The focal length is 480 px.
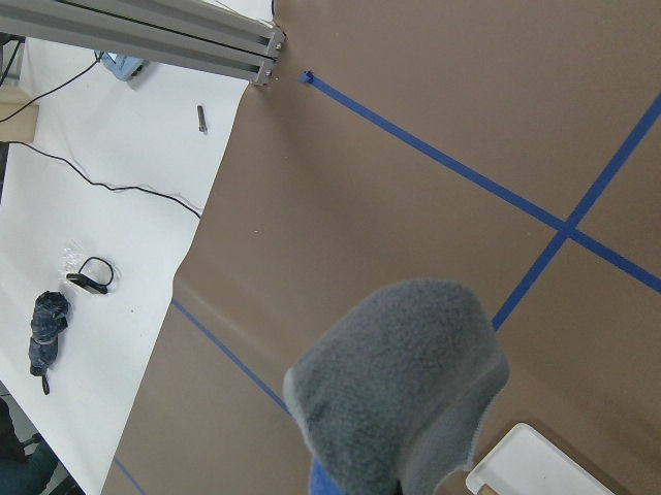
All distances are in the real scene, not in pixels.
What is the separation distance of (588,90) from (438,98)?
0.135 metres

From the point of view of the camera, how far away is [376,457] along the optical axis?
13.7 centimetres

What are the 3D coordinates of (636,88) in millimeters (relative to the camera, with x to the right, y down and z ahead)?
(254, -132, 396)

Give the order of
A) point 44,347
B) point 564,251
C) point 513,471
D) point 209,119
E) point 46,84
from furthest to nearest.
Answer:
1. point 44,347
2. point 46,84
3. point 209,119
4. point 513,471
5. point 564,251

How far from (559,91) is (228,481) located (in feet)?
2.303

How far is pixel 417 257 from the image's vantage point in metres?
0.522

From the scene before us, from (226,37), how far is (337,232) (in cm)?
24.3

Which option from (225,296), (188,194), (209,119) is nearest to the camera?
(225,296)

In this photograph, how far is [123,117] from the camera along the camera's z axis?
2.940ft

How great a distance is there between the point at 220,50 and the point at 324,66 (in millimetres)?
117

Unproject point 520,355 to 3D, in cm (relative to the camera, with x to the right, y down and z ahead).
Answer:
(19.0, 11.0, 48.2)

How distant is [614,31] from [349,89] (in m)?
0.254

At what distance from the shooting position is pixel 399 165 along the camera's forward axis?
0.516 m

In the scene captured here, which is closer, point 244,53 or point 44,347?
point 244,53

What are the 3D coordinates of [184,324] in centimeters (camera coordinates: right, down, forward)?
(-22.9, 12.2, 74.2)

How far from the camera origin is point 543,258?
455mm

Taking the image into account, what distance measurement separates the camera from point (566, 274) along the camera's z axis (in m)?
0.447

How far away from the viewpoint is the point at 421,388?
0.149m

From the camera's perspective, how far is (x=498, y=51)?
446 millimetres

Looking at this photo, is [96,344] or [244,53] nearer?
[244,53]

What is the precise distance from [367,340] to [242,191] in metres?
0.511

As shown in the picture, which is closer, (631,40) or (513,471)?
(631,40)

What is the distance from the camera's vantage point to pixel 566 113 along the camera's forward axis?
0.426 m
